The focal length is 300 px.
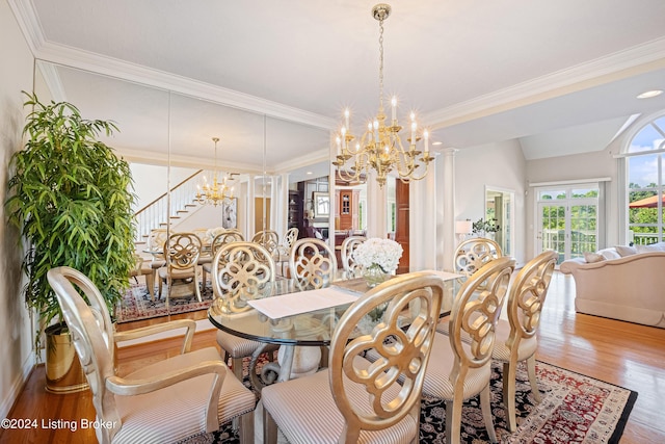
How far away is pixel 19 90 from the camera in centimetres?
207

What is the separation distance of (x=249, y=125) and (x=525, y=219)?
797 cm

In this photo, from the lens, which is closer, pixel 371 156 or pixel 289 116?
pixel 371 156

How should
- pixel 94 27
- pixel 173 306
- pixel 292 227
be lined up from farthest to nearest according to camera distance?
1. pixel 292 227
2. pixel 173 306
3. pixel 94 27

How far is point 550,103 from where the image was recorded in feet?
10.3

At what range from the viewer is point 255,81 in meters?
3.06

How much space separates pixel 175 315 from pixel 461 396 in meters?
3.05

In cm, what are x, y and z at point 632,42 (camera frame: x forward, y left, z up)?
(241, -238, 143)

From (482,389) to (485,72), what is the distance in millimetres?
2721

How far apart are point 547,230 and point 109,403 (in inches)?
377

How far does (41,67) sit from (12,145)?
930mm

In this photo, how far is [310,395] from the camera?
1.21 meters

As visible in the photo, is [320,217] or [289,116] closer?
[289,116]

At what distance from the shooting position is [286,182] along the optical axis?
4152 millimetres

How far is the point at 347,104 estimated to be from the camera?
3645 millimetres

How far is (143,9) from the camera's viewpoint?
2.02 metres

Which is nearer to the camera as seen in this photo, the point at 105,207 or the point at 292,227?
the point at 105,207

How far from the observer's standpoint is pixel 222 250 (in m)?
2.13

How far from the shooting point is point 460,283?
7.54 ft

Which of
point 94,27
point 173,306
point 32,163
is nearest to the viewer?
point 32,163

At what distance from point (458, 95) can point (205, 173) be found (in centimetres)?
298

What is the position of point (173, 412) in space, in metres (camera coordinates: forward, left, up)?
(1.11, 0.58, -0.69)

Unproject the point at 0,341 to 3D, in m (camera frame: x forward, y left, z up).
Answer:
(1.74, 1.90, -0.68)
